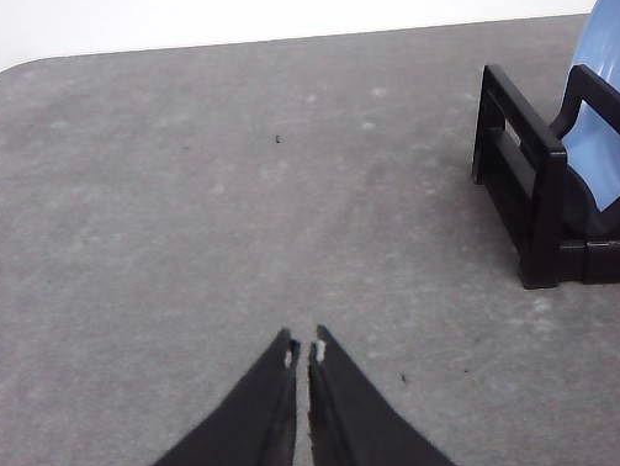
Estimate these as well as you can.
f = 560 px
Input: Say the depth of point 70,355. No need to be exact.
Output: Roughly 28 centimetres from the viewpoint.
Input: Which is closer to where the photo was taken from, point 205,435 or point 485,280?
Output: Point 205,435, I think.
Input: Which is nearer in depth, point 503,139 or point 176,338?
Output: Closer: point 176,338
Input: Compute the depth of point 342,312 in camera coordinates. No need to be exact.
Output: The camera is 29 centimetres from point 342,312.
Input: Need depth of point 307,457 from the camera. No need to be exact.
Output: That's 23 centimetres.
